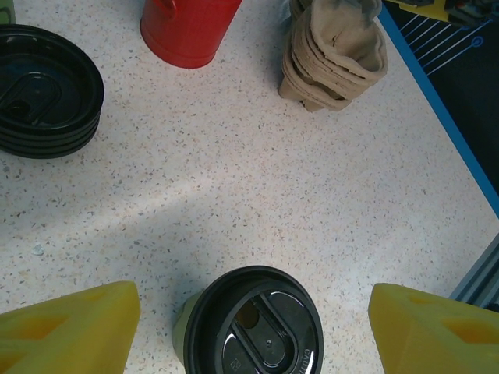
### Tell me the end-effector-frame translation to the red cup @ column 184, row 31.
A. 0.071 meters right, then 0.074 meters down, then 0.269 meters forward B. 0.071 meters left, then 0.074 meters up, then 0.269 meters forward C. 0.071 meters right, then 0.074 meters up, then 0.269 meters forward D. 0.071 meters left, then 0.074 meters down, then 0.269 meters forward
B. 0.071 meters left, then 0.074 meters up, then 0.269 meters forward

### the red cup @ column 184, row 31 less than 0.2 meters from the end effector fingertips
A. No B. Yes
A. No

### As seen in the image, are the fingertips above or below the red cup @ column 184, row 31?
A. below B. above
A. below

